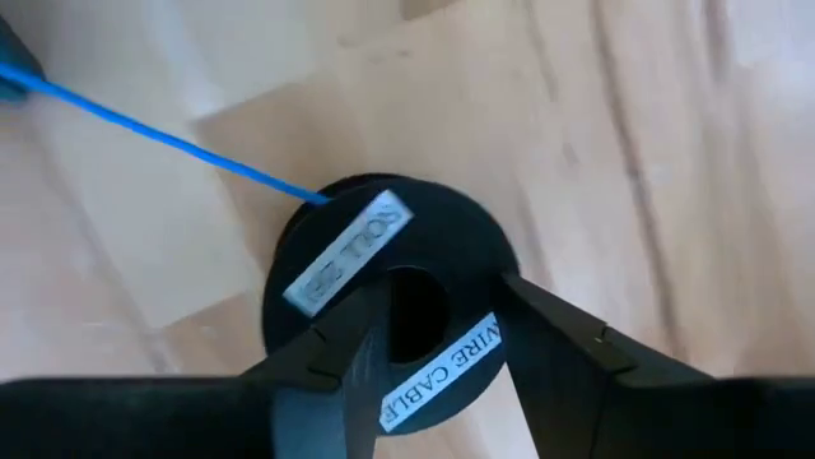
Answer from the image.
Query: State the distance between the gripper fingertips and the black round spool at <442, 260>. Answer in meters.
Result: ~0.013 meters.
